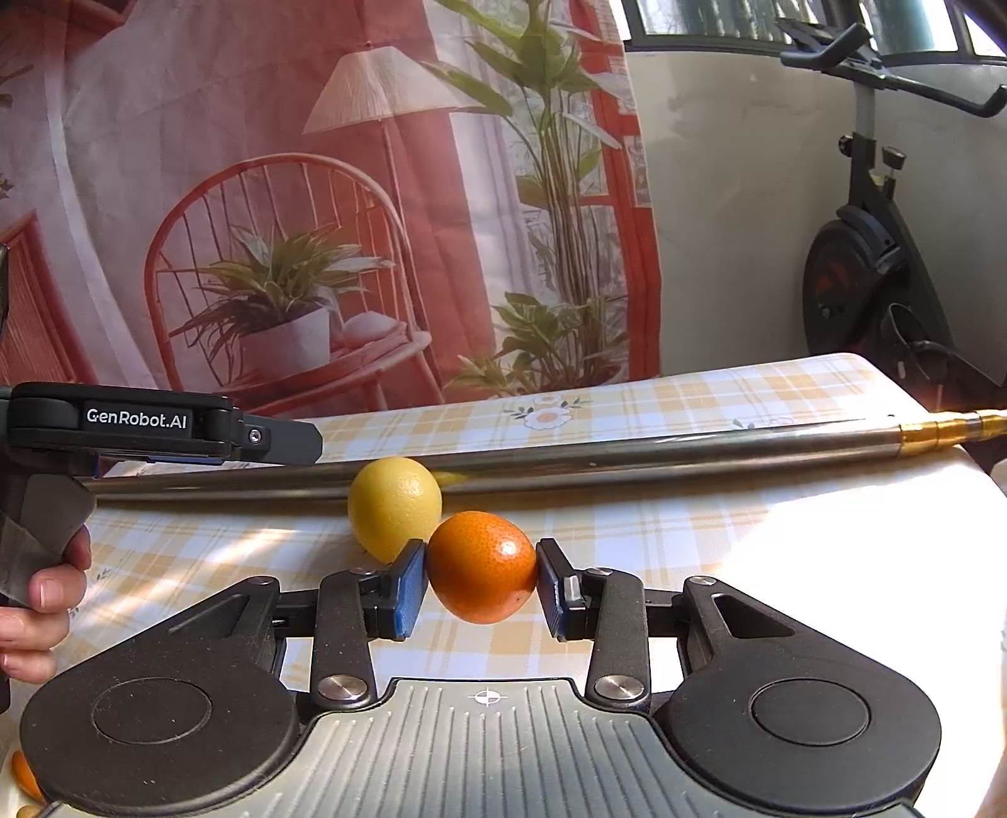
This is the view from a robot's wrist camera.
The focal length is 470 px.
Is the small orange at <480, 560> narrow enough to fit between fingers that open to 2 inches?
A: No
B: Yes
B
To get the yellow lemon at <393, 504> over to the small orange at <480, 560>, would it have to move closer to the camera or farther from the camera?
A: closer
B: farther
A
